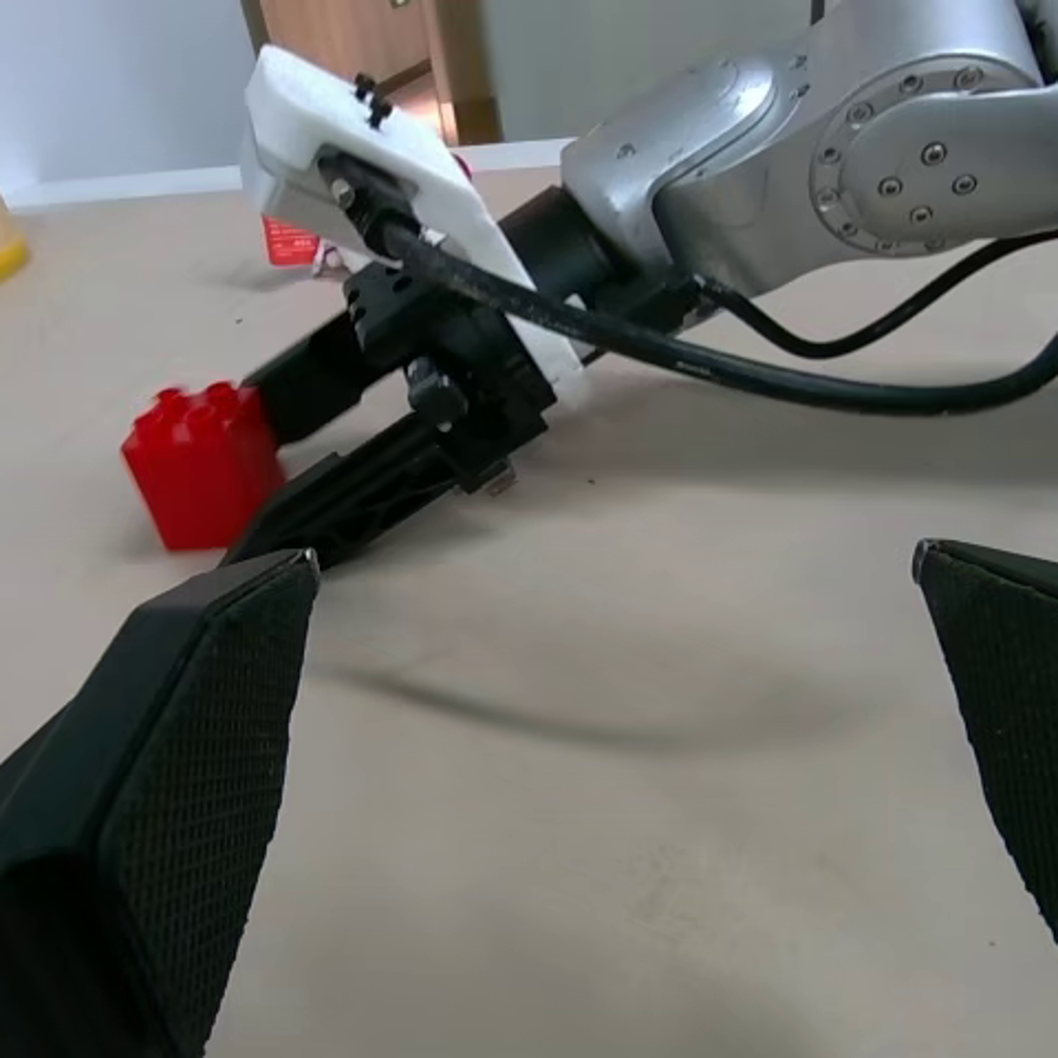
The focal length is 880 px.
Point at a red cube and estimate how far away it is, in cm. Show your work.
Pixel: (201, 452)
Opposite edges: (139, 490), (275, 438)
Span in the image = sqrt((275 - 139)**2 + (490 - 438)**2) = 146 px
True span ~ 4.1 cm
Distance from the camera = focal length * true span / span in the image = 880 * 4.1 / 146 = 24.7 cm
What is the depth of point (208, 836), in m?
0.070
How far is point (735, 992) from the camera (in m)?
0.143
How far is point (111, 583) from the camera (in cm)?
26.4
